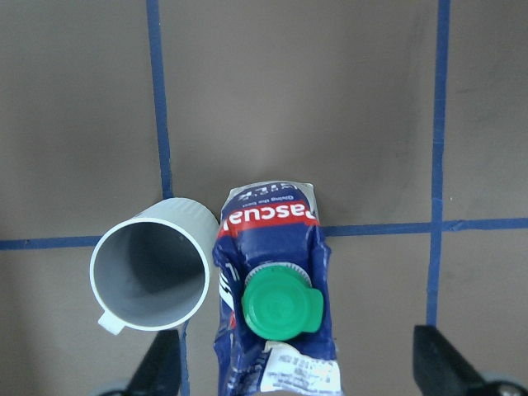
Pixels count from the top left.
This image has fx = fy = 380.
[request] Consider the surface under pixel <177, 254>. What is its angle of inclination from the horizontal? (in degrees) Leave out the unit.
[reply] 3
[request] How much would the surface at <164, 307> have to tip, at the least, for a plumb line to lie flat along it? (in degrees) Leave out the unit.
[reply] 1
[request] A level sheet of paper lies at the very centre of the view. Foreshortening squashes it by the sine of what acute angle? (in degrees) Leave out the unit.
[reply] 79
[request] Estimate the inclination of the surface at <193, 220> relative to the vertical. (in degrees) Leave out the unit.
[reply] 3
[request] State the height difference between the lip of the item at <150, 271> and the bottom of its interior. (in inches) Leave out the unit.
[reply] 3.8
